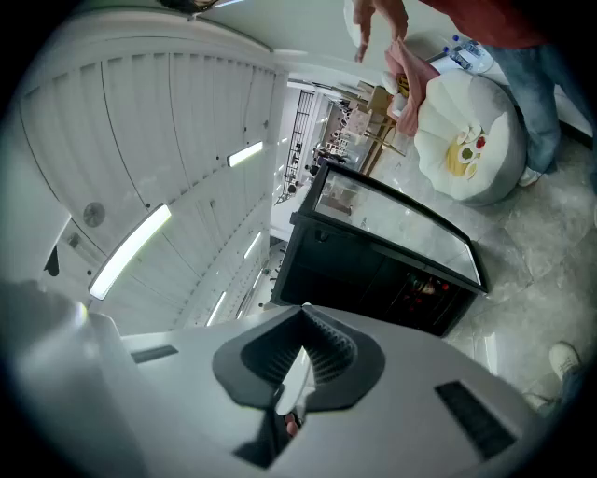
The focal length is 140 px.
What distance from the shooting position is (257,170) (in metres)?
3.553

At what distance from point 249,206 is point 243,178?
3.195 ft

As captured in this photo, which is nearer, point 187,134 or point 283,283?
point 283,283

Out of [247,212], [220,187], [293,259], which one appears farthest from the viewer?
[247,212]

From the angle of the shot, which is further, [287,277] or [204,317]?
[204,317]

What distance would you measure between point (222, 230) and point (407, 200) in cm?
341.0

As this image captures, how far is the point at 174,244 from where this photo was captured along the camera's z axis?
177.4cm

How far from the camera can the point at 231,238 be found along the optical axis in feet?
11.522

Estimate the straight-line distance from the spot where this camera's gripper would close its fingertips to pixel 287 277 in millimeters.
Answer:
392

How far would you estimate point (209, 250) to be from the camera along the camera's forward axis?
9.074 ft

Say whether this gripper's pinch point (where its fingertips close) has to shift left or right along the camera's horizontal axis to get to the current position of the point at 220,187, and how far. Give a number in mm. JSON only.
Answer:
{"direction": "left", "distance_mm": 1564}

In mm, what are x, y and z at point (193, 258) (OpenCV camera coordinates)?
(-2061, 402, 2307)

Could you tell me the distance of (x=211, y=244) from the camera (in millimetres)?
2757

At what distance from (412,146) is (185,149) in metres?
3.065

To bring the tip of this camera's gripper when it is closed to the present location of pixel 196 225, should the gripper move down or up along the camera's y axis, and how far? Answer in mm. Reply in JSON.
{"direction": "up", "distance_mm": 259}

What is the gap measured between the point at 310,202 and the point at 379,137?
236.9 centimetres

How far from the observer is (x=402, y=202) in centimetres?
56.3

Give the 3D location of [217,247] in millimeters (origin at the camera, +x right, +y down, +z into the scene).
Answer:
(-1987, 256, 3072)

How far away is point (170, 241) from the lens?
1.666m

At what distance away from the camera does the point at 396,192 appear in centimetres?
56.4

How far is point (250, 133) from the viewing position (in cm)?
258.3

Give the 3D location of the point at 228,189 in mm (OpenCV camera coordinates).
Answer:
(-1548, -998, 2710)

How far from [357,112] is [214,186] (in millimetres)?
2620

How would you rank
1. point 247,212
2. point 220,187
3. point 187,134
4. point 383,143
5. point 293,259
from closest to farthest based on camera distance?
point 293,259 → point 187,134 → point 383,143 → point 220,187 → point 247,212

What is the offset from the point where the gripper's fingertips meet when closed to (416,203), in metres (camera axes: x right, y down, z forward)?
(0.562, -0.213, 0.454)

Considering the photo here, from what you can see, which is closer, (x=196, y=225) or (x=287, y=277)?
(x=287, y=277)

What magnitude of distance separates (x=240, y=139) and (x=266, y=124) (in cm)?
105.8
